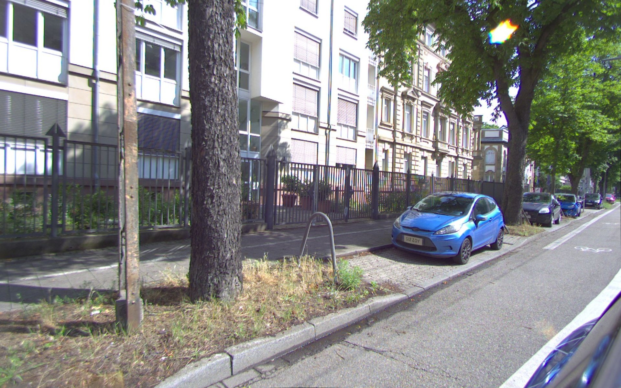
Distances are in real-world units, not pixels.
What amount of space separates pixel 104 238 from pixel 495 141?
49.2 m

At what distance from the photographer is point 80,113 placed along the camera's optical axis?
10904 mm

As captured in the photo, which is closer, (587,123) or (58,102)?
(58,102)

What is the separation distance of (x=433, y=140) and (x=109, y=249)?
2853cm

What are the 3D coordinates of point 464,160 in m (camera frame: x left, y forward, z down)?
(-16.88, 34.21, -3.07)

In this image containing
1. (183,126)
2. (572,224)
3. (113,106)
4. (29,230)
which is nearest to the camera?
(29,230)

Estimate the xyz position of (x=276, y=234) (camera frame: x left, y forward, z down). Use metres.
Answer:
(0.77, 8.39, 1.13)

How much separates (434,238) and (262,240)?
3.79 meters

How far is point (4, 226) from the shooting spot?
23.0 feet

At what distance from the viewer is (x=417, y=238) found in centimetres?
688

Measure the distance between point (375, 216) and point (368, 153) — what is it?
431 inches

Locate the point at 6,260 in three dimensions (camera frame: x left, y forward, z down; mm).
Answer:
(4877, 5222, 1104)

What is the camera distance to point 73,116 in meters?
10.8

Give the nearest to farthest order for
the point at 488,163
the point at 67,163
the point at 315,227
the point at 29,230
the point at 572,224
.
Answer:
the point at 29,230 < the point at 315,227 < the point at 67,163 < the point at 572,224 < the point at 488,163

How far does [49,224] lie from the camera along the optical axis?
586cm

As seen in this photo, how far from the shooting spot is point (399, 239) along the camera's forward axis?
23.9ft

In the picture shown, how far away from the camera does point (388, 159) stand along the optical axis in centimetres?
2444

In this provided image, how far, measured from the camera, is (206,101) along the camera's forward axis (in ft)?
11.3

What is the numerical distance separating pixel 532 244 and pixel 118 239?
10928 mm

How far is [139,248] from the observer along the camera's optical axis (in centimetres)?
636

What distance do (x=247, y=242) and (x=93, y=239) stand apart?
9.87 ft

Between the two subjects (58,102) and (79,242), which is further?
(58,102)

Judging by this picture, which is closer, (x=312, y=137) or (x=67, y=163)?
(x=67, y=163)
